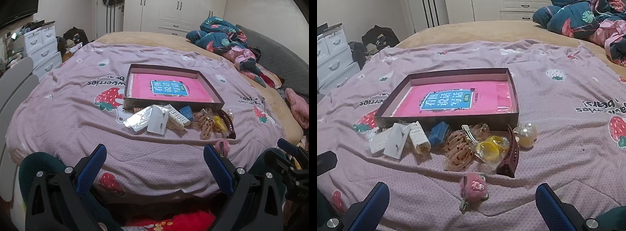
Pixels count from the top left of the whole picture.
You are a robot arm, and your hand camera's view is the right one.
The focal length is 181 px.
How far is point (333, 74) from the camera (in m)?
1.23
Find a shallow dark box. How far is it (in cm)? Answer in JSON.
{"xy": [448, 119], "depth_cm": 33.5}
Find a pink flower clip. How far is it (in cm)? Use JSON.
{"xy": [474, 185], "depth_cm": 22.5}
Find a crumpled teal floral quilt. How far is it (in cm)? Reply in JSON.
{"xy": [590, 12], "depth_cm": 73.2}
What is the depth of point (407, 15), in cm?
286.9
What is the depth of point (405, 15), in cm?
287.3
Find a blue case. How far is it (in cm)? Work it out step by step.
Position in the image: (439, 131)
Edges: (432, 146), (445, 122)
Span in the image = sqrt((445 - 432)^2 + (146 - 122)^2) = 27 px
Physical span ≈ 5.0 cm
Depth = focal length * physical span / span in the image = 181 * 5.0 / 27 = 33.5 cm
